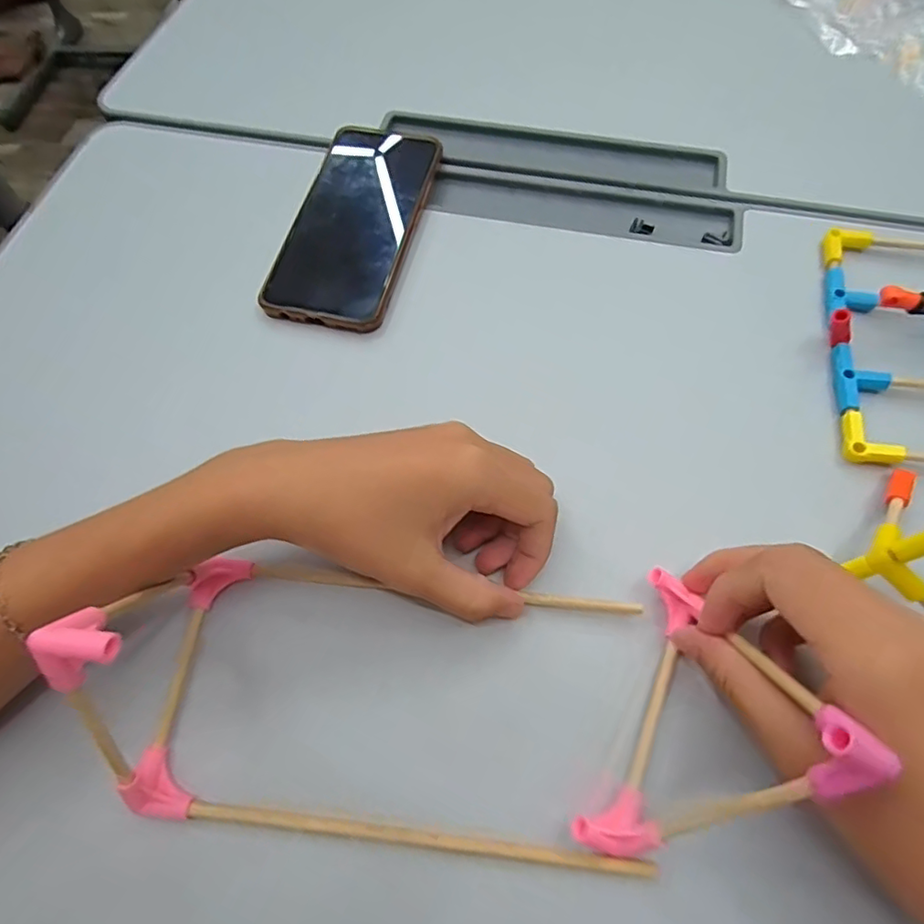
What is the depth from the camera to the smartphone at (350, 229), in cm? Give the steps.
Edges: (383, 132), (312, 323)
True span across the line of sight ≈ 13.0 cm
Apparent span = √((383 − 312)² + (323 − 132)²) = 204 px
Focal length ≈ 570 px
Depth = focal length × true span / apparent span = 570 × 13.0 / 204 = 36.3 cm
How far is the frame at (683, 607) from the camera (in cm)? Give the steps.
Edges: (649, 575), (900, 773)
True span across the line of sight ≈ 12.5 cm
Apparent span = √((900 − 649)² + (773 − 575)²) = 320 px
Depth = focal length × true span / apparent span = 570 × 12.5 / 320 = 22.3 cm
